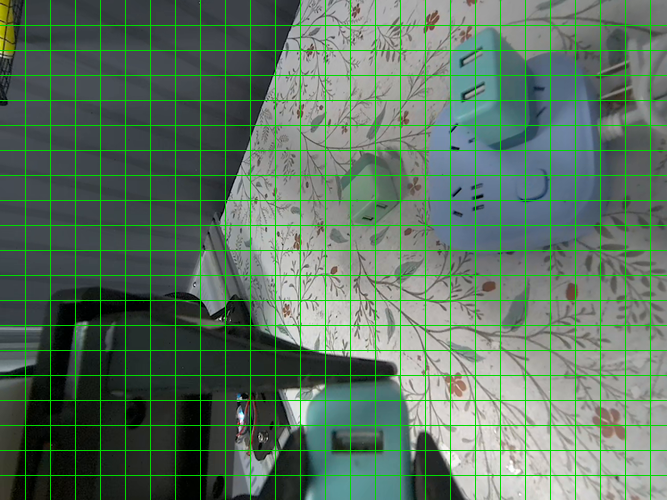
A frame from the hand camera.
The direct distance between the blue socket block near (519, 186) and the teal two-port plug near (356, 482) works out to 166 millimetres.
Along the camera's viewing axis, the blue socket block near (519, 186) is 185 millimetres out.
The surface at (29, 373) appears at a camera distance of 137 millimetres.
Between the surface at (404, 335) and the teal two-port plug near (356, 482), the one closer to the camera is the teal two-port plug near (356, 482).
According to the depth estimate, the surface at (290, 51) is 507 millimetres from the camera.
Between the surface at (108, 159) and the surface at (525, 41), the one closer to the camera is the surface at (525, 41).
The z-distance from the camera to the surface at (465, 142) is 217 millimetres.
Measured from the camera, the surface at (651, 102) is 152 millimetres away.
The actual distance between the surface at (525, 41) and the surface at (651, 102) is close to 101 millimetres.
